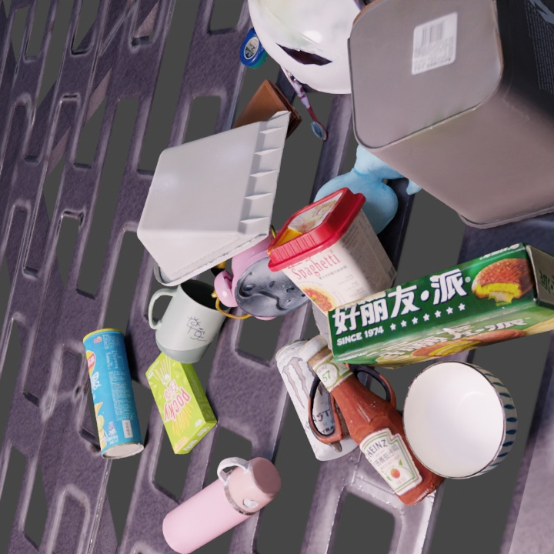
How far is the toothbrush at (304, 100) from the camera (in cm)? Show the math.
Edges: (285, 68), (324, 140)
True span across the line of sight: about 11.8 cm
Span in the image = sqrt((324 - 285)^2 + (140 - 68)^2) = 82 px
Focal length: about 710 px
Distance = focal length * true span / span in the image = 710 * 11.8 / 82 = 102.2 cm
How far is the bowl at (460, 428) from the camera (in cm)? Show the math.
Edges: (458, 362), (458, 479)
True span across the line of sight: about 12.1 cm
Span in the image = 479 - 362 = 117 px
Distance = focal length * true span / span in the image = 710 * 12.1 / 117 = 73.4 cm
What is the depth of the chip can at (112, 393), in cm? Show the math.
Edges: (99, 329), (123, 458)
True span across the line of sight: about 22.3 cm
Span in the image = sqrt((123 - 99)^2 + (458 - 329)^2) = 131 px
Distance = focal length * true span / span in the image = 710 * 22.3 / 131 = 120.9 cm
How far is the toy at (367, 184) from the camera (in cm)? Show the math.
Edges: (329, 180), (390, 222)
True span across the line of sight: about 9.2 cm
Span in the image = sqrt((390 - 329)^2 + (222 - 180)^2) = 74 px
Distance = focal length * true span / span in the image = 710 * 9.2 / 74 = 88.3 cm
